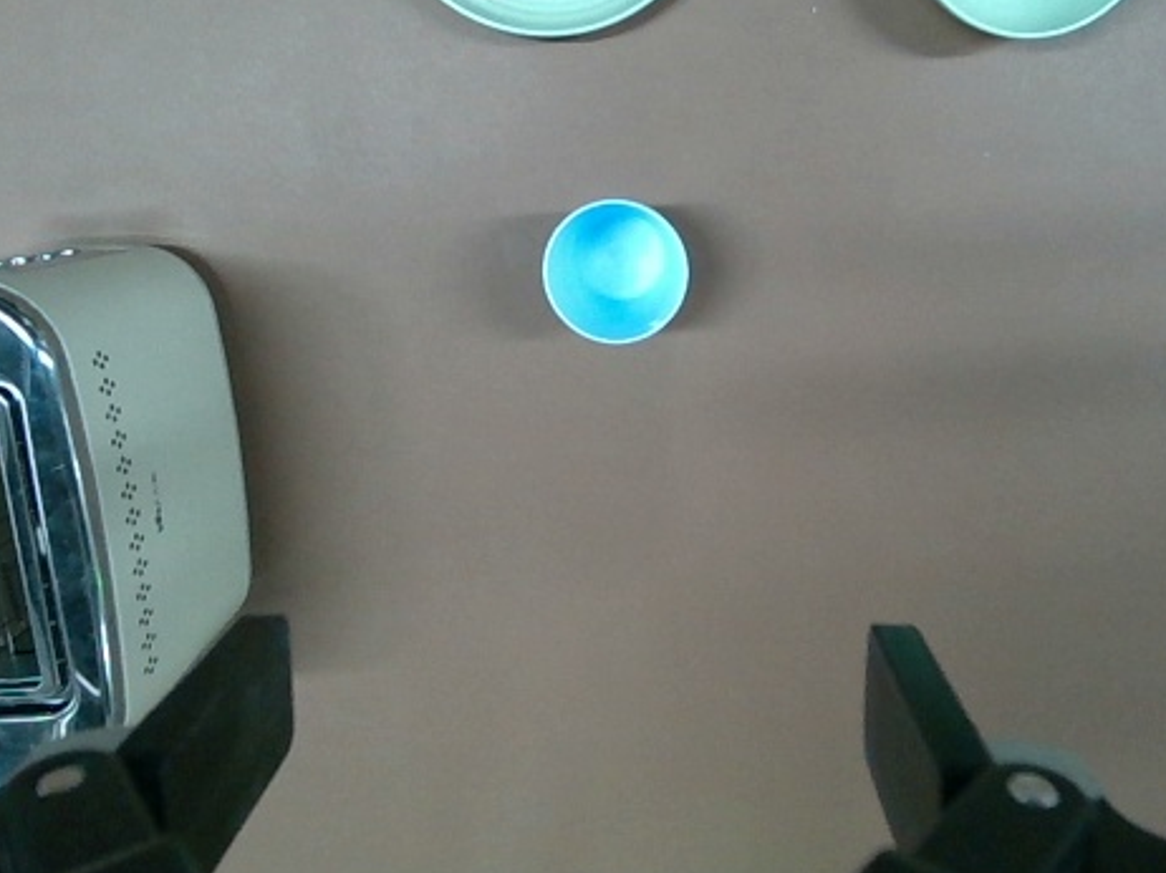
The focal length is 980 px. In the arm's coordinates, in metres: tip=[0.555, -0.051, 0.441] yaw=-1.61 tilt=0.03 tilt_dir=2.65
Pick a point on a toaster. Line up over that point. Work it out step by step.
Toaster: at (39, 488)
Where the gripper would land: (635, 332)
Offset right in the picture ≈ -0.271 m
Offset up in the picture ≈ -0.047 m
Picture right, in the arm's axes = (cos(yaw), sin(yaw)) = (cos(-1.61), sin(-1.61)) = (-0.039, -0.999)
Picture up, in the arm's axes = (-sin(yaw), cos(yaw)) = (0.999, -0.039)
Move = offset right × picture right + offset up × picture up = -0.271 × (-0.039, -0.999) + (-0.047) × (0.999, -0.039) = (-0.036, 0.273) m
Target = tip + move = (0.555, -0.051) + (-0.036, 0.273) = (0.519, 0.222) m
Distance to move = √((-0.036)² + 0.273²) = 0.275 m
Lined up already (within 0.02 m)? 0.275 ≥ 0.02, so no
